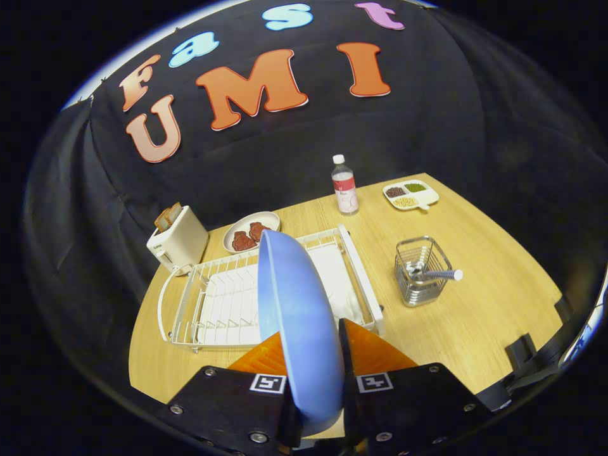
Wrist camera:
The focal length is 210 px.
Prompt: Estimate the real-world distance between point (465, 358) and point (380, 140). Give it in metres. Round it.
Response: It comes to 0.75 m.

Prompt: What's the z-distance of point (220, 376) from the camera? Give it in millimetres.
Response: Maybe 60 mm.

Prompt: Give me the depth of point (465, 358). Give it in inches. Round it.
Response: Close to 6 in.

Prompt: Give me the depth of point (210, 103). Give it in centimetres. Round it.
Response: It's roughly 53 cm from the lens.

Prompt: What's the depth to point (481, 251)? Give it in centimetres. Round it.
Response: Its depth is about 32 cm.

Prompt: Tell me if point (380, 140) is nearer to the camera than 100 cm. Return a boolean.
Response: True

